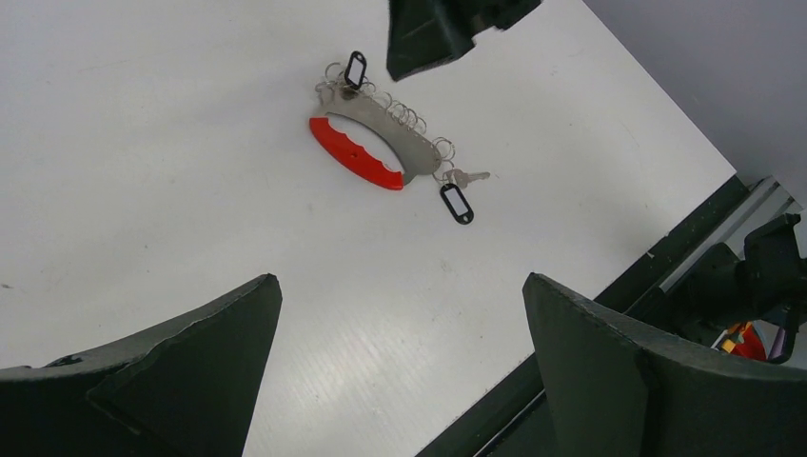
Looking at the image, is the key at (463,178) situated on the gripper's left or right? Right, as far as I can tell.
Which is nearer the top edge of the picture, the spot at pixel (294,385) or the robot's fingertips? The robot's fingertips are nearer the top of the picture than the spot at pixel (294,385).
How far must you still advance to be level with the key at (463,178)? Approximately 10.0 in.
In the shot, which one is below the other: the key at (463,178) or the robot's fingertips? In the shot, the robot's fingertips are below the key at (463,178).
